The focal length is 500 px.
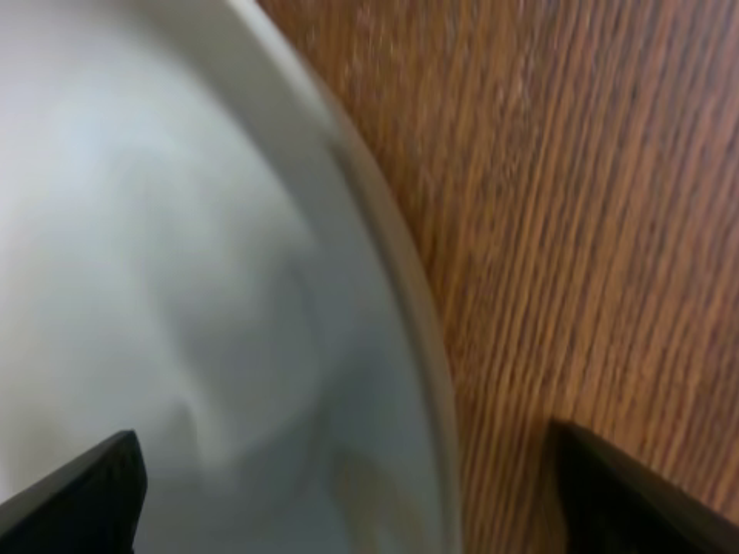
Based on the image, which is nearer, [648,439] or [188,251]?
[648,439]

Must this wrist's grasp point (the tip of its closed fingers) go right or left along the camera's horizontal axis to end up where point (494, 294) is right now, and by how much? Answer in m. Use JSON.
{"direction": "right", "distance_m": 0.030}

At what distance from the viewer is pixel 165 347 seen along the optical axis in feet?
0.393

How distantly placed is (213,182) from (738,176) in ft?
0.315

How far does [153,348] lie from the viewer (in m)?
0.121

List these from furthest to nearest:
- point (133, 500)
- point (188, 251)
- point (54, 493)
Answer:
point (188, 251) → point (133, 500) → point (54, 493)

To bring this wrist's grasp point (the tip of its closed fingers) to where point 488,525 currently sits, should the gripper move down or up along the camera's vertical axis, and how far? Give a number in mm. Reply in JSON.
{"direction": "down", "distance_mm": 19}

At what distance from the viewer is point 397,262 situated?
0.334 feet

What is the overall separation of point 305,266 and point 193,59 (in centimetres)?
5.1

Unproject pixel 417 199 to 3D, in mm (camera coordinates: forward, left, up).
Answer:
(100, -9, 15)

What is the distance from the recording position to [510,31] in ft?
0.288

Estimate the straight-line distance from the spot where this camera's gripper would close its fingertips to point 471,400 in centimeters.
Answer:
3.0

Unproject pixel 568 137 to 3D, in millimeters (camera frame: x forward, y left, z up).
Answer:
(88, -34, 24)

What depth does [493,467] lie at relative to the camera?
106 mm

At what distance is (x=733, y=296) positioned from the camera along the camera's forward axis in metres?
0.083

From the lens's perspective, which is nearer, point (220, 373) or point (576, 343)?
point (576, 343)

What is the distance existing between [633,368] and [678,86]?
4.7 centimetres

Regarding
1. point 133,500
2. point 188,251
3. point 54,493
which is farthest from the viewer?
point 188,251

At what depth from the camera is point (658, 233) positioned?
8.6 centimetres

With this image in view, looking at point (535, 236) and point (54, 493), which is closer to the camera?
point (54, 493)

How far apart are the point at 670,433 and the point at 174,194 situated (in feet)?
0.361

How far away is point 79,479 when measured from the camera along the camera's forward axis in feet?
0.234

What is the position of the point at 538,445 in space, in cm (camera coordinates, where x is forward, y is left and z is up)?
(10.1, -3.3, -3.3)

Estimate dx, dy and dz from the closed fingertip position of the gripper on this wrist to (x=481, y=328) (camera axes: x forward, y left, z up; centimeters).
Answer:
(0.6, -2.8, 2.4)

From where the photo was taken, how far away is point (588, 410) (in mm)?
96

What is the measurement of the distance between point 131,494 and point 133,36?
0.311 ft

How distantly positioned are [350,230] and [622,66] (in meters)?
0.055
